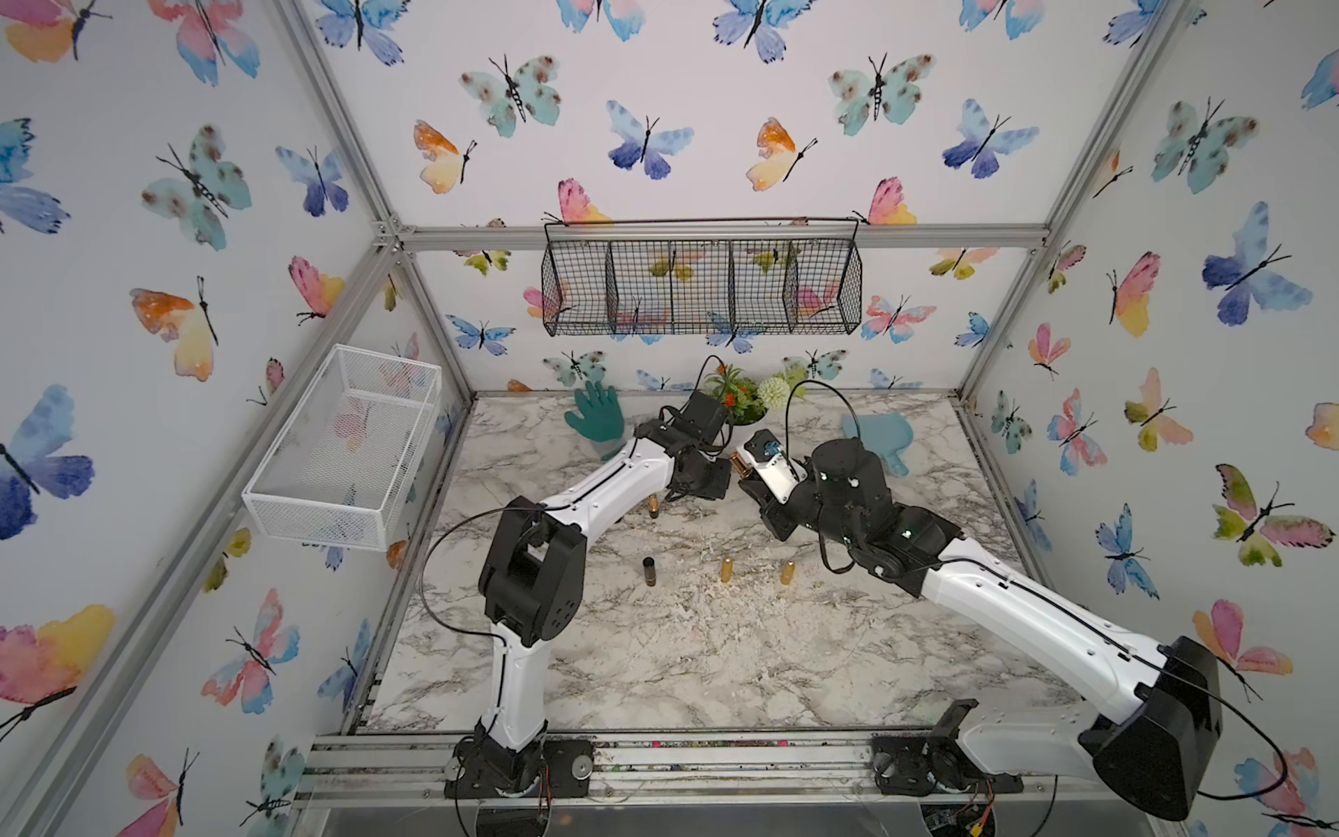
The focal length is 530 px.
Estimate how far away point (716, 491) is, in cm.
82.7
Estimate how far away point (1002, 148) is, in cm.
86.3
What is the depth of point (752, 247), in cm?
94.8
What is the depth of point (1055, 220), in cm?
92.6
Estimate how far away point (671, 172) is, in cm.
89.1
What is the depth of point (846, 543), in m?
0.596
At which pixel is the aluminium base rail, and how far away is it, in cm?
(742, 765), 76.7 cm
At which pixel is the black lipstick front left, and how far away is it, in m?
(651, 575), 0.907 m
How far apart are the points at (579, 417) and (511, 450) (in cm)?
16.2
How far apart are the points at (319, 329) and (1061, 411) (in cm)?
123.6
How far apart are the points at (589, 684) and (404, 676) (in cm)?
29.9
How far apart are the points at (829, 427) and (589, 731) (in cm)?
75.8
